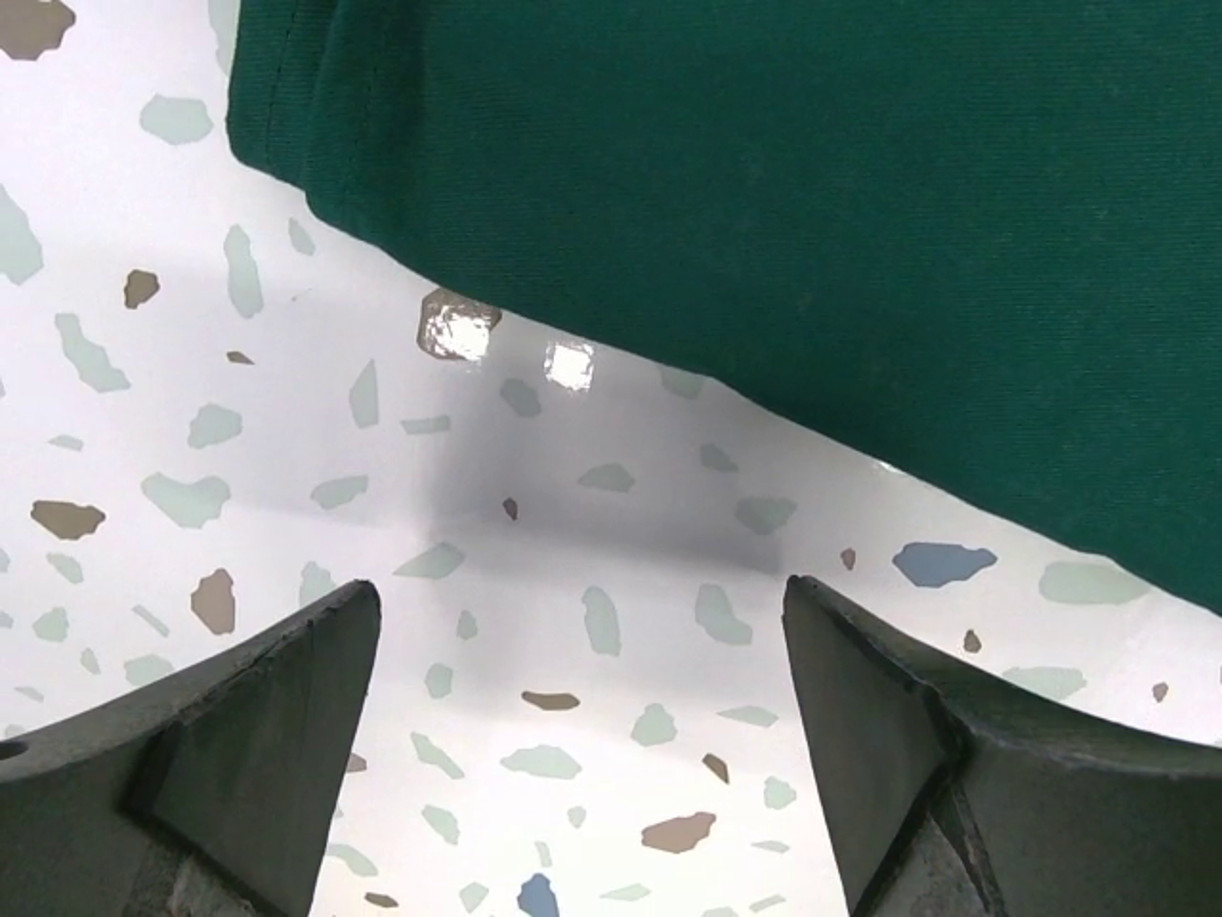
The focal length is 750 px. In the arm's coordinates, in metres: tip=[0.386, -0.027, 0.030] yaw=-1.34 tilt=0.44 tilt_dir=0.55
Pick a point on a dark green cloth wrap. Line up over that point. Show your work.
Dark green cloth wrap: at (919, 220)
Going straight down, the gripper lands at: (596, 546)
Gap right in the image ≈ 0.056 m
Gap up in the image ≈ 0.070 m
Image right, in the arm's axes = (cos(yaw), sin(yaw)) = (cos(-1.34), sin(-1.34)) = (0.229, -0.973)
Image up, in the arm's axes = (-sin(yaw), cos(yaw)) = (0.973, 0.229)
Move = gap right × image right + gap up × image up = 0.056 × (0.229, -0.973) + 0.070 × (0.973, 0.229) = (0.081, -0.038) m
Target = tip + move = (0.386, -0.027) + (0.081, -0.038) = (0.467, -0.065) m
Distance to move = √(0.081² + (-0.038)²) = 0.089 m
Already lined up (within 0.02 m)? 0.089 ≥ 0.02, so no
